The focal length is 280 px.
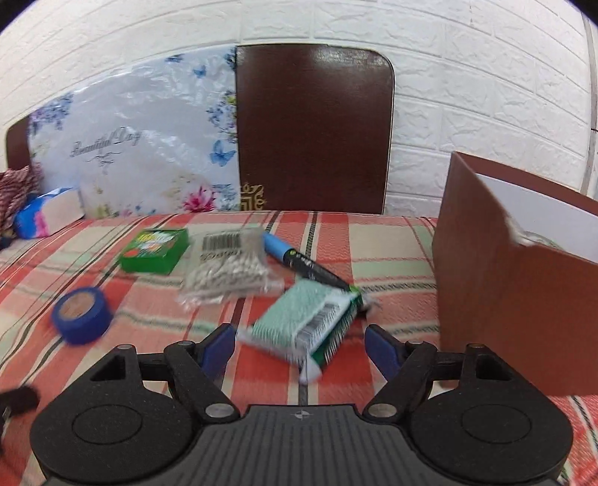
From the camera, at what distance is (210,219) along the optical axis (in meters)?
0.340

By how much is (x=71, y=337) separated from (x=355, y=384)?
20.3 cm

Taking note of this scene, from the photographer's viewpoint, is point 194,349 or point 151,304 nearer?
point 194,349

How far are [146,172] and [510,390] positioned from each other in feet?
1.500

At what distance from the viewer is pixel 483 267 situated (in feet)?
0.378

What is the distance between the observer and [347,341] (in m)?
0.176

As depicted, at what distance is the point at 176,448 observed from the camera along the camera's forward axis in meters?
0.041

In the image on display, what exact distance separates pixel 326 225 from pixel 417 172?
178mm

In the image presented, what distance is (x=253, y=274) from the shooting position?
212 millimetres

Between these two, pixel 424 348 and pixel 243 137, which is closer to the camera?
pixel 424 348

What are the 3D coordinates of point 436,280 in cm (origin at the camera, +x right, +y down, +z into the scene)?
(11.5, 1.5, 22.2)

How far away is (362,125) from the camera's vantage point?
1.067ft

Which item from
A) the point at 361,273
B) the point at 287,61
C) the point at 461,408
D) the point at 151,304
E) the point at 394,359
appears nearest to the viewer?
the point at 461,408

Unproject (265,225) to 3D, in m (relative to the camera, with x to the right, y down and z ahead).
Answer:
(-0.045, -0.042, 0.318)

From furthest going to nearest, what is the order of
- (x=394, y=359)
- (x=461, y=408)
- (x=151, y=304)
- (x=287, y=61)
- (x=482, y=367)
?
(x=287, y=61), (x=151, y=304), (x=394, y=359), (x=482, y=367), (x=461, y=408)

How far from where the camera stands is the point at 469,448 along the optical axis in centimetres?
3.9

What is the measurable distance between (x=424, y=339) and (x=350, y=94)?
0.987ft

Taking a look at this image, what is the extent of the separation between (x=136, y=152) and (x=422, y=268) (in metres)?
0.416

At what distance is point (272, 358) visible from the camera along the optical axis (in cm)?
16.4

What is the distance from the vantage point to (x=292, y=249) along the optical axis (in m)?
0.249

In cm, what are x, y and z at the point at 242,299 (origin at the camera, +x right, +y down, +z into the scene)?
(-4.8, 2.9, 21.3)

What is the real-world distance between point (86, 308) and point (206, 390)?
177 millimetres

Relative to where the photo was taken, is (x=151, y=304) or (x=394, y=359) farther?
(x=151, y=304)
